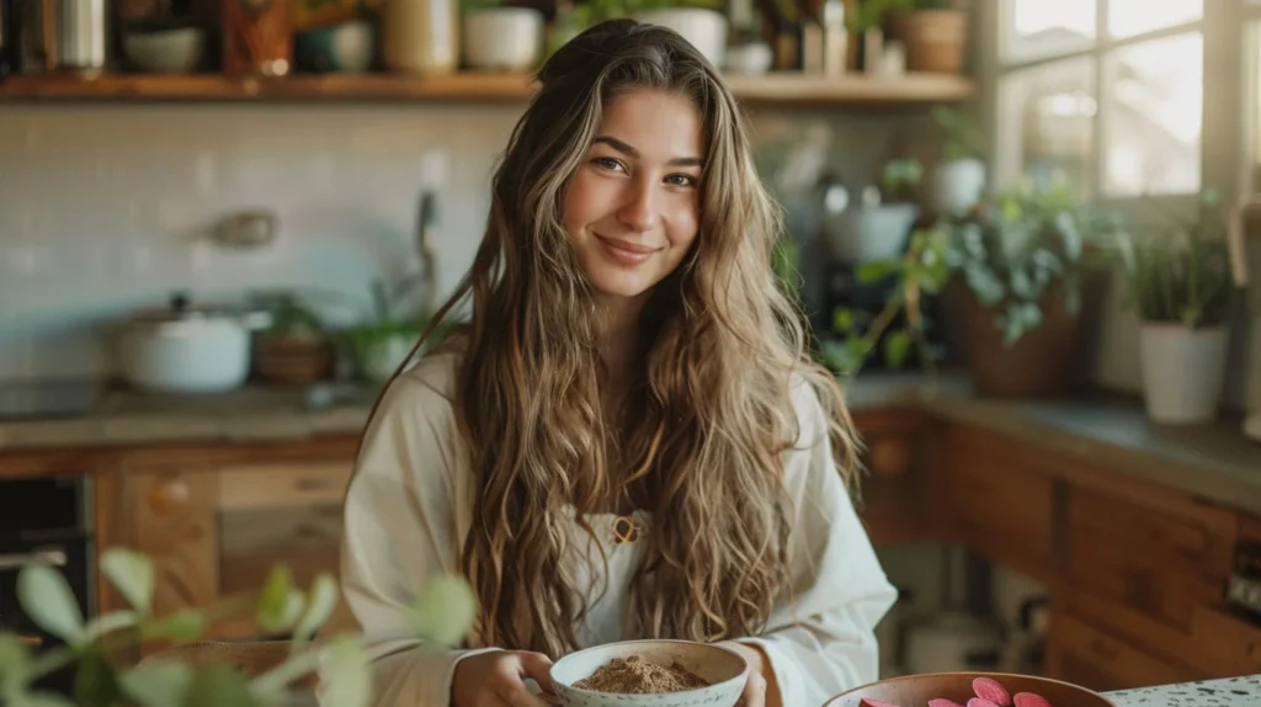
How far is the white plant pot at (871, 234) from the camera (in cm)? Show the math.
Endpoints: (826, 228), (916, 219)
Actual size ≈ 21.8 cm
Size in the image = √((916 - 826)² + (228 - 219)²) = 90 px
Focal length ≈ 1300 px
Depth = focal length · actual size / size in the image = 1300 · 21.8 / 90 = 314.9 cm
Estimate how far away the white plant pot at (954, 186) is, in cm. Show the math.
Endpoints: (929, 184), (986, 184)
Actual size ≈ 13.4 cm
Size in the image = 986 - 929 = 57 px
Depth = focal length · actual size / size in the image = 1300 · 13.4 / 57 = 305.6 cm
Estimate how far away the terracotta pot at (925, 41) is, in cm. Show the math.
Endpoints: (892, 24), (968, 24)
Actual size ≈ 18.5 cm
Size in the image = 968 - 892 = 76 px
Depth = focal length · actual size / size in the image = 1300 · 18.5 / 76 = 316.4 cm
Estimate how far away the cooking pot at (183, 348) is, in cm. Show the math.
Endpoints: (123, 327), (268, 327)
Actual size ≈ 31.9 cm
Size in the image = 268 - 123 = 145 px
Depth = focal length · actual size / size in the image = 1300 · 31.9 / 145 = 286.0 cm
